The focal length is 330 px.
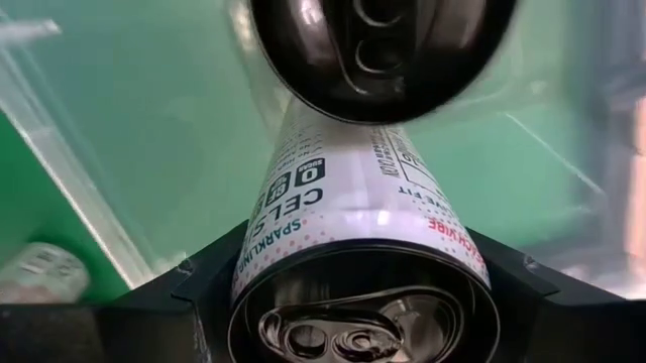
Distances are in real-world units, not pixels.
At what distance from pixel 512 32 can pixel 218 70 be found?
0.198 meters

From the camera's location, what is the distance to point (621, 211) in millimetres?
263

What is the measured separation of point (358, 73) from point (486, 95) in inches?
7.73

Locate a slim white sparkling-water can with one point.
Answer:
(347, 206)

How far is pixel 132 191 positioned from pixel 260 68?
0.508 ft

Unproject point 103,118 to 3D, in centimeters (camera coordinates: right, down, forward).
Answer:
(-16.6, -4.8, 24.7)

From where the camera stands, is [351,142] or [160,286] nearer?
[160,286]

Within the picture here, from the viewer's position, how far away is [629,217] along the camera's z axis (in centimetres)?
26.5

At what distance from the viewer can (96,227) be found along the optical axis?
0.295m

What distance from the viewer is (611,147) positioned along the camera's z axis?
24.1 centimetres

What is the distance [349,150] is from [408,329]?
0.043 metres

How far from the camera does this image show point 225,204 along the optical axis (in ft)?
0.924

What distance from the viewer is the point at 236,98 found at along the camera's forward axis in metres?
0.238

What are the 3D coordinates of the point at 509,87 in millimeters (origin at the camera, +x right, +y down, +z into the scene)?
(130, -66, 227)

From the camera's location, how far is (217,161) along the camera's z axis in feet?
0.864

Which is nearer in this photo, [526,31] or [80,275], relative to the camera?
[526,31]

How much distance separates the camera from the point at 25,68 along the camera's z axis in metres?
0.230

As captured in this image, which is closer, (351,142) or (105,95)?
(351,142)
